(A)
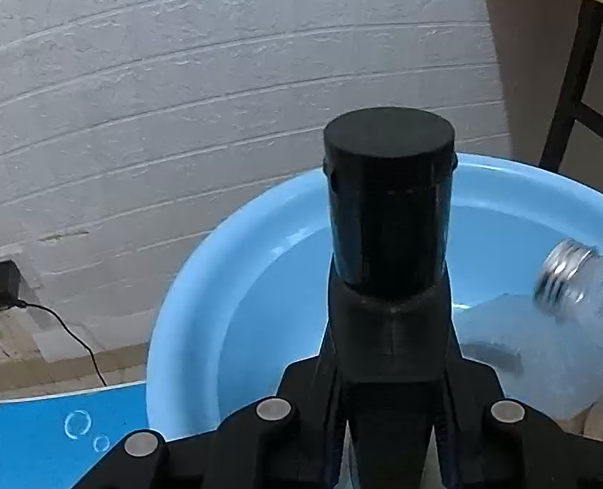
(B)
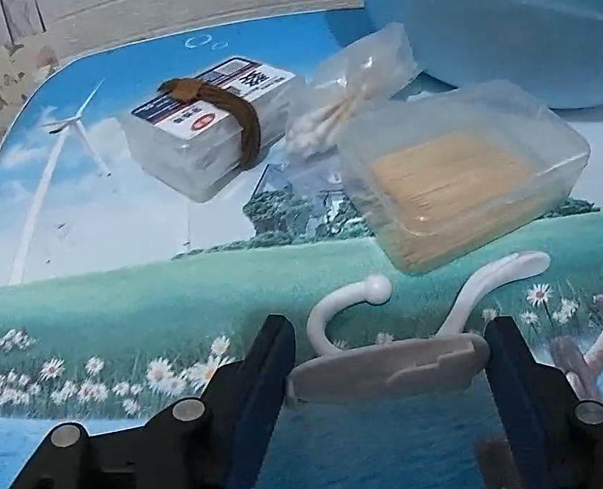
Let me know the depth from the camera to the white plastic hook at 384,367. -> About 4.3 in
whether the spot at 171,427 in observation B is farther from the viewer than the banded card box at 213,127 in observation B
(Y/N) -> N
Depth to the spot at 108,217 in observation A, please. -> About 25.7 in
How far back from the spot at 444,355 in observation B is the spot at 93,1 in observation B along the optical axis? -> About 20.0 in
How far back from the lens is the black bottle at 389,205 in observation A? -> About 2.7 in
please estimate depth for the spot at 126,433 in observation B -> About 3.1 in
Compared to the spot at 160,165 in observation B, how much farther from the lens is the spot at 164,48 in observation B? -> About 4.0 in
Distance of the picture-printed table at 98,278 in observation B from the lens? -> About 6.6 in
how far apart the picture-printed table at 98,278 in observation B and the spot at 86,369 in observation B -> About 1.6 in
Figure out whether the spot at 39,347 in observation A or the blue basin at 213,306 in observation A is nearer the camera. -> The blue basin at 213,306 in observation A
